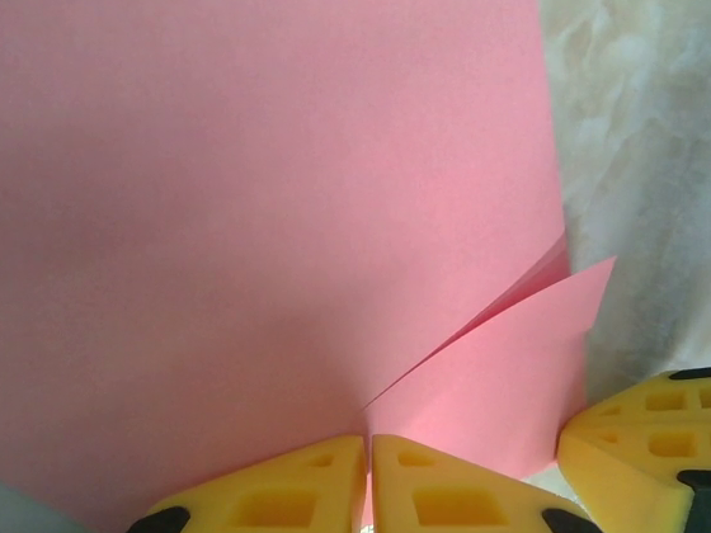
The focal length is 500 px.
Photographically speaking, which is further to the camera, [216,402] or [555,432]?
[555,432]

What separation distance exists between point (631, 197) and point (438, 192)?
0.228 ft

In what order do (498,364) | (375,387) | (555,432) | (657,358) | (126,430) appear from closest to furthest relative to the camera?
(126,430)
(375,387)
(498,364)
(555,432)
(657,358)

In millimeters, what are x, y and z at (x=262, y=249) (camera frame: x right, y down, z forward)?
(-13, -2, 68)

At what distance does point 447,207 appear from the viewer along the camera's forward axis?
0.088 m

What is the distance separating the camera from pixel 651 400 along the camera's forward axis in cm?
12.7

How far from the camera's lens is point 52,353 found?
5.6cm

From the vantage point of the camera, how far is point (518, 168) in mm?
96

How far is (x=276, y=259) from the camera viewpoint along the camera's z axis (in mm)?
70

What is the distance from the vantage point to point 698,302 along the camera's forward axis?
0.591 feet

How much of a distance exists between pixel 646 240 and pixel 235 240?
0.402ft

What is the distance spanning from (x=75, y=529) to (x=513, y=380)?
9.2cm

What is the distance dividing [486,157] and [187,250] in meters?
0.055

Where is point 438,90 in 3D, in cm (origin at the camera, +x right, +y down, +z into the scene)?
(1.3, -2.8, 7.8)

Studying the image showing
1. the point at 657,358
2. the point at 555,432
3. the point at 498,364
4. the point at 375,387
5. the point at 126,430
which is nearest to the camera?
the point at 126,430

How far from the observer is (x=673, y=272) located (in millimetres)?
158

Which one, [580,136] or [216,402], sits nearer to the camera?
[216,402]

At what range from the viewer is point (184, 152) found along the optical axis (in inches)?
2.31

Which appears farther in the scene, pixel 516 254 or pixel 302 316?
pixel 516 254

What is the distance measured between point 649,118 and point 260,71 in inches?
4.02

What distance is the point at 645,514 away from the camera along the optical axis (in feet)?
0.326

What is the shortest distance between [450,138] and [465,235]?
19mm

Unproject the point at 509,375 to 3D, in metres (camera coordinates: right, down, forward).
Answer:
(0.036, 0.026, 0.117)
